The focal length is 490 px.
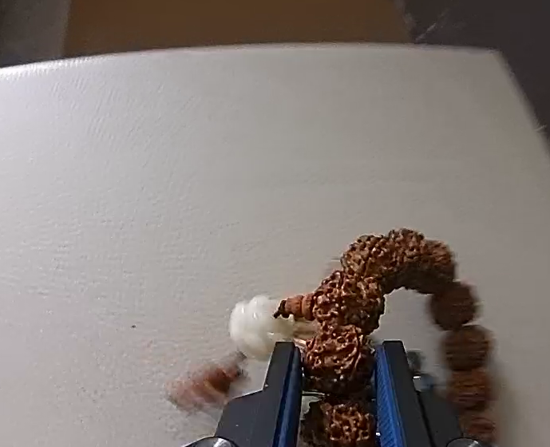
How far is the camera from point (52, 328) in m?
0.158

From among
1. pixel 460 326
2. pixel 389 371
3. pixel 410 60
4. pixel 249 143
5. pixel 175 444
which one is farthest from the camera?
pixel 410 60

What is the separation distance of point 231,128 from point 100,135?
0.184 ft

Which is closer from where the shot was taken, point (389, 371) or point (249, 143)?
point (389, 371)

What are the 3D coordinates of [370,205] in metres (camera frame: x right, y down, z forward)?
(0.039, -0.007, 0.199)

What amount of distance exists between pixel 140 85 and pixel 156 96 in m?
0.010

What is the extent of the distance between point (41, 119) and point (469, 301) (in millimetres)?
191

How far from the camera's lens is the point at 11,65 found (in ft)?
2.463

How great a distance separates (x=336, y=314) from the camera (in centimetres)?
13.4

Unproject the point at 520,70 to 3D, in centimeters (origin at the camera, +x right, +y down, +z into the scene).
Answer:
(36.5, -23.5, 65.2)

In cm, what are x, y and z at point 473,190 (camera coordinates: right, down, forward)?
(9.0, -1.5, 21.0)

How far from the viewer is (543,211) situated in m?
0.211

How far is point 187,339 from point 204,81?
0.381ft

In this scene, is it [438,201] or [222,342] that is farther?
[438,201]

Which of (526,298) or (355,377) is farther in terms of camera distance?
(526,298)

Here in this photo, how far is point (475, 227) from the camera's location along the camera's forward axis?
201 millimetres

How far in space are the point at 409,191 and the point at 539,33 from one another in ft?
1.874

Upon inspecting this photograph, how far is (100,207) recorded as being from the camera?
0.182m

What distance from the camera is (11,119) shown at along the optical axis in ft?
0.633

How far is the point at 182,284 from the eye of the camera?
173mm

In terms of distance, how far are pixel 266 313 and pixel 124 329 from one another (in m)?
0.051

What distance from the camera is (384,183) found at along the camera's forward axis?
0.674ft

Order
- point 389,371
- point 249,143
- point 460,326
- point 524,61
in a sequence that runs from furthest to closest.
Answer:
point 524,61
point 249,143
point 460,326
point 389,371
